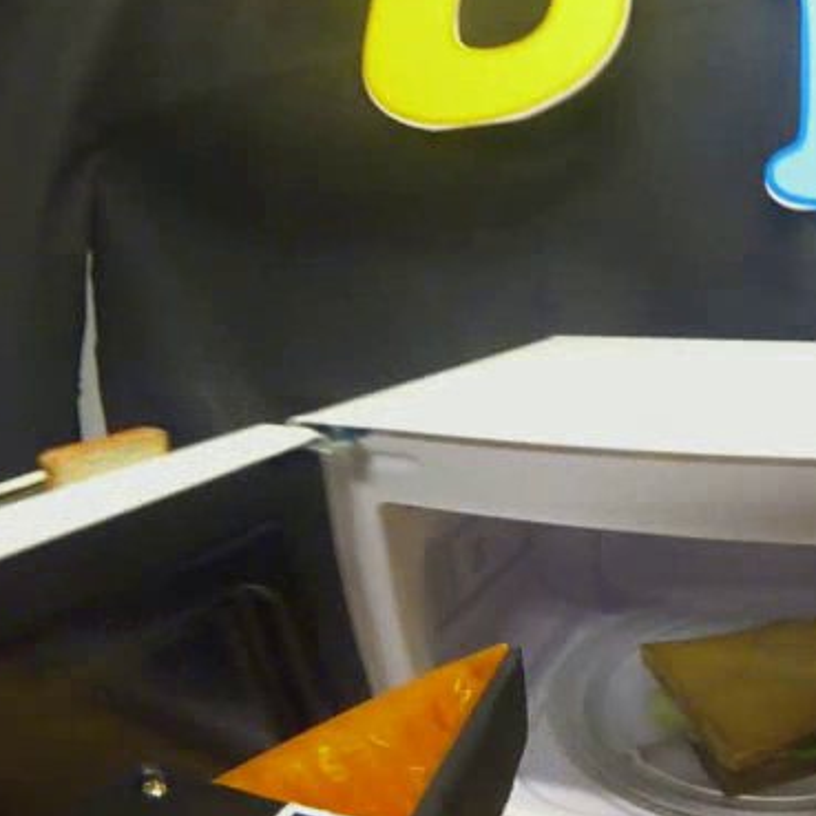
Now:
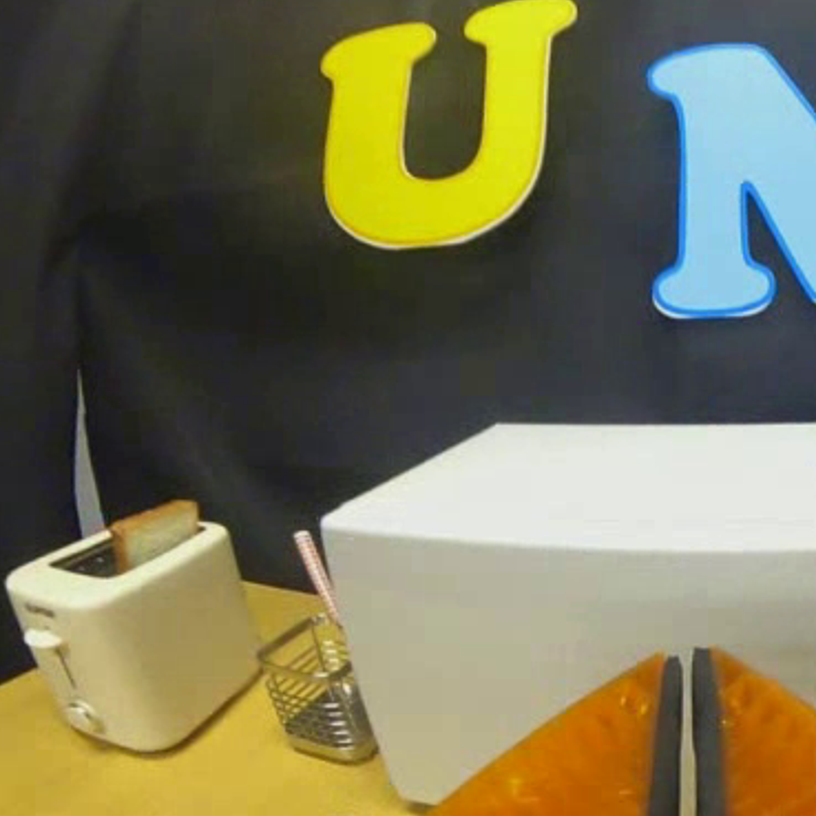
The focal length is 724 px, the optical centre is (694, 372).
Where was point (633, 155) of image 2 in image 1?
[739, 22]
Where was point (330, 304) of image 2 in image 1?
[366, 205]
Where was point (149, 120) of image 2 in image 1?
[181, 20]
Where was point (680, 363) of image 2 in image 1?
[798, 267]
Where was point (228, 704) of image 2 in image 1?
hidden
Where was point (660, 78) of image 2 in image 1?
out of view
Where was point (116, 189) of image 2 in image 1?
[140, 94]
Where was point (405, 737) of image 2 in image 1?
hidden
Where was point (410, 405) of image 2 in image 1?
[453, 323]
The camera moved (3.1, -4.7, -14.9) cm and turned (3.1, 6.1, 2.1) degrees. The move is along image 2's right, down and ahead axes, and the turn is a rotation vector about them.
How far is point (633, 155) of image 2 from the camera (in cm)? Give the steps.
In image 1: (739, 22)
Lens distortion: too large to triangulate
Depth by eye ≈ 65.1 cm
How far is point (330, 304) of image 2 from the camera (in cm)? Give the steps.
In image 1: (366, 205)
Lens distortion: too large to triangulate
Depth by eye ≈ 70.1 cm
